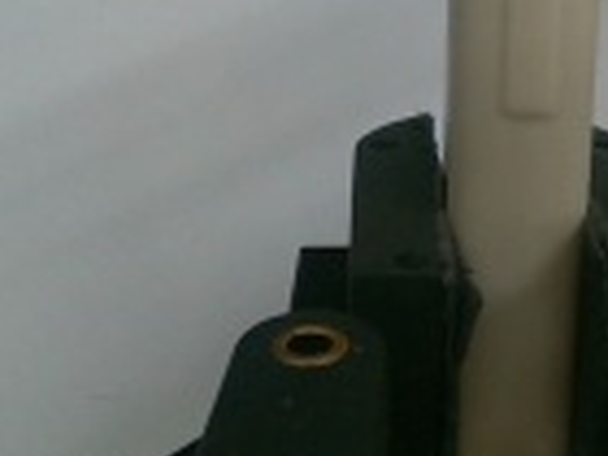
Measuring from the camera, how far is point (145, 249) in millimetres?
222

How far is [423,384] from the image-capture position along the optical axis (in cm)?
8.0

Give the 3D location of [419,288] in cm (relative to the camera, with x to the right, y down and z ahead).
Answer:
(1.0, 0.5, 7.8)

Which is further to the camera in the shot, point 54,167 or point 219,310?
point 54,167

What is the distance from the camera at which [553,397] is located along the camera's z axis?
0.085m

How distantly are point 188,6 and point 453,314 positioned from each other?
0.204 metres

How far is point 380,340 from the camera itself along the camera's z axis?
74 mm

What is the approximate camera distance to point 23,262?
0.223m

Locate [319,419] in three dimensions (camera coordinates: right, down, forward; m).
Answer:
(0.001, 0.013, 0.065)

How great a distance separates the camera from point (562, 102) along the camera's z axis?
0.254ft

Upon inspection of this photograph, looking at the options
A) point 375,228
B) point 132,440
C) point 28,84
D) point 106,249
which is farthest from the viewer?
point 28,84

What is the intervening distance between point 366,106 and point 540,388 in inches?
6.40

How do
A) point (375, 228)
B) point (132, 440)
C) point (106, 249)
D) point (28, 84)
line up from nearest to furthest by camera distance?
point (375, 228), point (132, 440), point (106, 249), point (28, 84)

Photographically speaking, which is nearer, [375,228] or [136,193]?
[375,228]

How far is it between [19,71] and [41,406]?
0.096 m

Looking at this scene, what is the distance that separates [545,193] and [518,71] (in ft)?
0.036

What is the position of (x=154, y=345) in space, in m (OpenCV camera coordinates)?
(-0.031, 0.024, 0.209)

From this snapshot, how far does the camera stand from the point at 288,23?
258mm

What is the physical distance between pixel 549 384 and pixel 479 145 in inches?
0.89

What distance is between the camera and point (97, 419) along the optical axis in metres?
0.201

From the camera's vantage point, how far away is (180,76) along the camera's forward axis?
0.251 meters

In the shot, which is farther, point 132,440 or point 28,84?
point 28,84

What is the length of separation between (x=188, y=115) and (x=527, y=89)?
173mm
